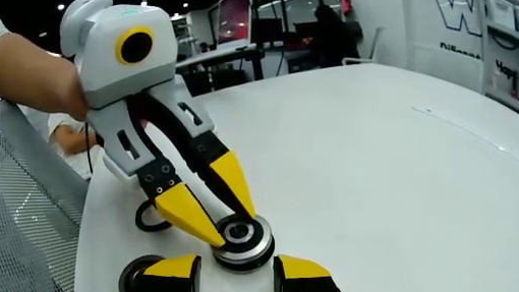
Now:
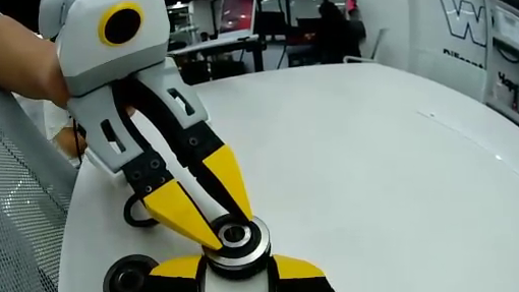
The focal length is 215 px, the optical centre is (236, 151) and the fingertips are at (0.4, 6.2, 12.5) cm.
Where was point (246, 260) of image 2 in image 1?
[249, 254]
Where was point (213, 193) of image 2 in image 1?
[219, 195]
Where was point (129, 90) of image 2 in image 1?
[143, 104]
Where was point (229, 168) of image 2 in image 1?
[234, 171]
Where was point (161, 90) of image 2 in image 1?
[172, 103]
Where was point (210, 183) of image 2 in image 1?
[217, 186]
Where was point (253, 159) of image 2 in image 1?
[256, 163]
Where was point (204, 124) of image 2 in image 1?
[210, 133]
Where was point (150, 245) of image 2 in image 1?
[162, 246]
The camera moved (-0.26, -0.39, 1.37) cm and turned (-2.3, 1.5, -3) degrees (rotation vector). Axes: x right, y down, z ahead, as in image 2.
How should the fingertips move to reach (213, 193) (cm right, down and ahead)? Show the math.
In image 1: (219, 195)
Lens distortion: small
Corrected for the turn = (219, 195) rotated by (2.3, -1.5, 3) degrees = (211, 185)
Shift in y = 185 − 193 = -8 px, too small to triangulate
Depth by eye ≈ 14.1 cm
Right of the camera = (x − centre x) × depth / focal length = (213 − 236) × 14.1 / 215 = -1.5 cm
Down from the camera = (y − centre y) × depth / focal length = (193 − 151) × 14.1 / 215 = 2.8 cm
From the fingertips = (right, down, depth) − fingertips = (-1.5, 2.8, 14.1) − (0.4, 6.2, 12.5) = (-1.9, -3.4, 1.6) cm
Between the fingers? no
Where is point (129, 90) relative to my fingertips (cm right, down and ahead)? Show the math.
In image 1: (143, 104)
Lens distortion: too large to triangulate
Depth by eye ≈ 13.5 cm
Right of the camera ≈ -7.5 cm
Down from the camera ≈ -4.3 cm
From the fingertips = (right, down, depth) − fingertips = (-7.5, -4.3, 13.5) − (0.4, 6.2, 12.5) = (-7.9, -10.5, 1.0) cm
Between the fingers? no
